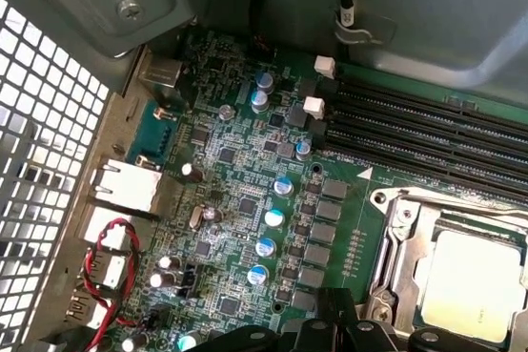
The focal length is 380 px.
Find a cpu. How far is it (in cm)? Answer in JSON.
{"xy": [474, 283], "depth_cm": 16.3}
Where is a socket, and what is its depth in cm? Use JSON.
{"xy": [395, 253], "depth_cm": 16.7}
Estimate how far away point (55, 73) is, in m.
0.12
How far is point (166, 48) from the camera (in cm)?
17.1
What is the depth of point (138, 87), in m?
0.16
